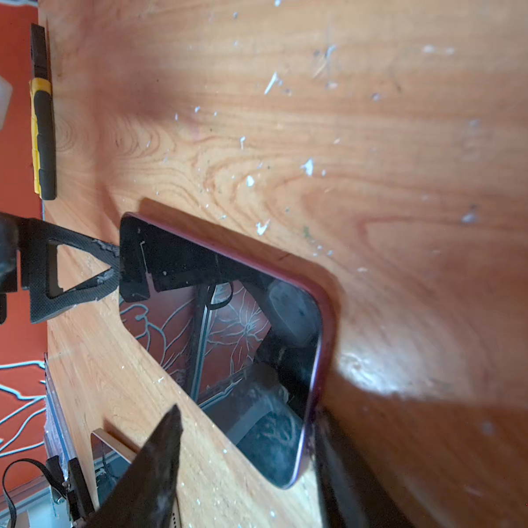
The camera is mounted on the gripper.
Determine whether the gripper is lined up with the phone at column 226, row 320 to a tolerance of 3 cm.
yep
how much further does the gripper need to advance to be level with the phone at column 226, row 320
3.4 cm
